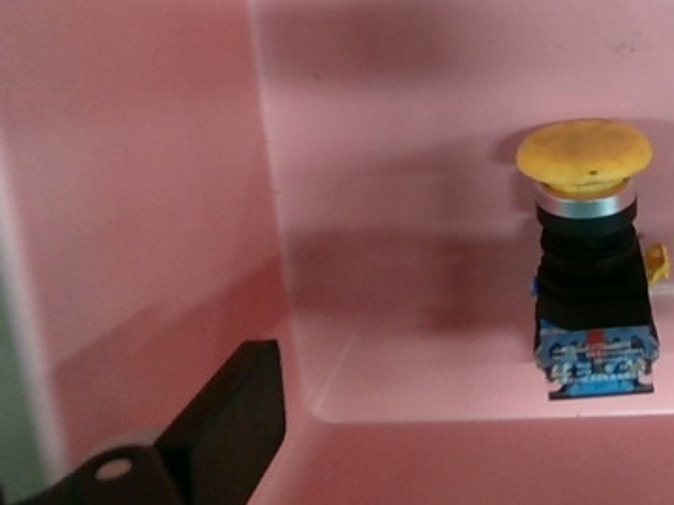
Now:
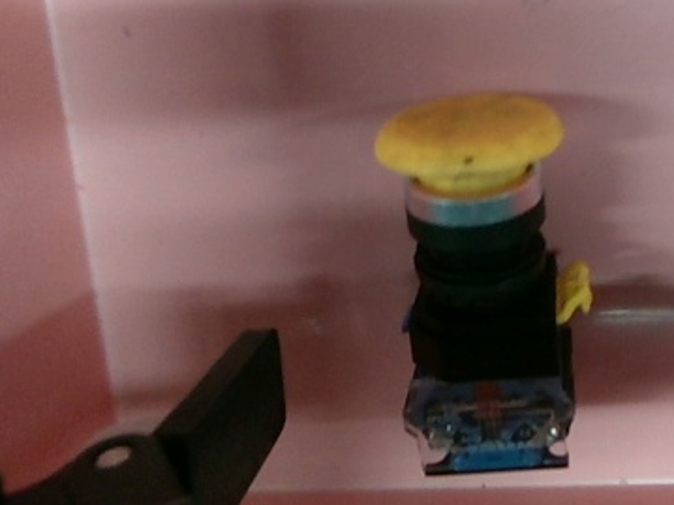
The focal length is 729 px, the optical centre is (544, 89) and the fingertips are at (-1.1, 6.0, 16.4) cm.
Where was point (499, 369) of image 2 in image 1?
[604, 321]
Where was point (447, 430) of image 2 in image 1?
[565, 366]
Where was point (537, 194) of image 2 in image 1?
[632, 196]
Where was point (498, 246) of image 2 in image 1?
[604, 233]
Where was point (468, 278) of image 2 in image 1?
[582, 255]
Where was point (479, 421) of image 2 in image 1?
[590, 359]
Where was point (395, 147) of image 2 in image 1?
[537, 162]
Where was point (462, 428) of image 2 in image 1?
[577, 364]
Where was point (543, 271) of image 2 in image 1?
[635, 250]
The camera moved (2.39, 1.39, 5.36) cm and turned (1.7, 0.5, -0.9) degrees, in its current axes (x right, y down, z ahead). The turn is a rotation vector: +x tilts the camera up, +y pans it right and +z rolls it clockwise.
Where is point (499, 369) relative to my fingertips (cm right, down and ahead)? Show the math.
Same point in image 1: (604, 321)
Lens distortion: small
With the camera's turn undone = (604, 321) rotated by (-1.7, -0.5, 0.9) degrees = (594, 346)
Shift in x = 594 - 499 = 95 px
Pixels from centre = 594 - 544 = 50 px
Depth = (focal length * move right - pixels from centre * move ahead) / shift = (729 * 2.39 - 50 * 5.36) / 95 = (1742.31 - 268) / 95 = 1474.31 / 95 = 15.5 cm
Right of the camera = (x - centre x) * depth / focal length = (499 - 544) * 15.5 / 729 = -1.0 cm
Down from the camera = (y - centre y) * depth / focal length = (369 - 89) * 15.5 / 729 = 6.0 cm
From the fingertips = (right, down, depth) - fingertips = (-1.0, 6.0, 15.5) - (-1.1, 6.0, 16.4) = (0.1, 0.0, -0.9) cm
If I closed now, would that point be between the fingertips? yes
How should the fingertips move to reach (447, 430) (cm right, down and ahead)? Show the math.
Same point in image 1: (565, 366)
Lens distortion: small
With the camera's turn undone = (565, 366) rotated by (-1.7, -0.5, 0.9) degrees = (554, 391)
Shift in x = 554 - 447 = 107 px
Pixels from centre = 554 - 544 = 10 px
Depth = (focal length * move right - pixels from centre * move ahead) / shift = (729 * 2.39 - 10 * 5.36) / 107 = (1742.31 - 53.6) / 107 = 1688.71 / 107 = 15.8 cm
Right of the camera = (x - centre x) * depth / focal length = (447 - 544) * 15.8 / 729 = -2.1 cm
Down from the camera = (y - centre y) * depth / focal length = (430 - 89) * 15.8 / 729 = 7.4 cm
From the fingertips = (right, down, depth) - fingertips = (-2.1, 7.4, 15.8) - (-1.1, 6.0, 16.4) = (-1.0, 1.4, -0.6) cm
If I closed now, would that point be between the fingertips? maybe
